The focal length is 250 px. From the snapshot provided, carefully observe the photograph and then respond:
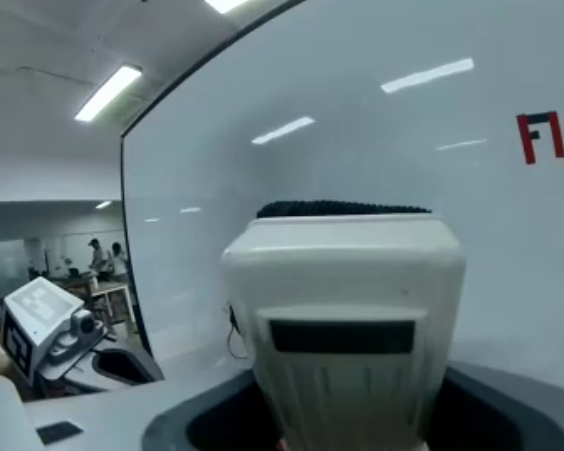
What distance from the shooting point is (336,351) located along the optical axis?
58 mm

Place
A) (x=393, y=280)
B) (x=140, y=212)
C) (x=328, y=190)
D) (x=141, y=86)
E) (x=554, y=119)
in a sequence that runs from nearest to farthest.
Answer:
(x=393, y=280) < (x=554, y=119) < (x=328, y=190) < (x=140, y=212) < (x=141, y=86)

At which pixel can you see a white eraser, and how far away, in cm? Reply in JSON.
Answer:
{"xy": [343, 322], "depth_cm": 5.5}

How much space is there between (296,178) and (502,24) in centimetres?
36.1

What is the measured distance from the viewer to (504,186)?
21.2 cm

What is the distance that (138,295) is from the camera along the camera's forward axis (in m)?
0.84

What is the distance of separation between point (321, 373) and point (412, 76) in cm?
35.1

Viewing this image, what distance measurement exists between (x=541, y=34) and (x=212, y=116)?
0.57m

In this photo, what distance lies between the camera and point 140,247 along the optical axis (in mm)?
786

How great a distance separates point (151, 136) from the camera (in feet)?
2.31

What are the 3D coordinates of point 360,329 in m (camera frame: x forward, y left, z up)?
(0.054, -0.017, -0.025)

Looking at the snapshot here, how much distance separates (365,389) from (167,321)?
78.2 cm

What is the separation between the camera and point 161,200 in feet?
2.19

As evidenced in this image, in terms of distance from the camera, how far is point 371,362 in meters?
0.06

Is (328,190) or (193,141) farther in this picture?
(193,141)

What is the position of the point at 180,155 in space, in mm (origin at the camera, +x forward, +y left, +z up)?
(601, 243, 164)

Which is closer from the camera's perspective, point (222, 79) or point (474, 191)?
point (474, 191)

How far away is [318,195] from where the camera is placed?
0.37m
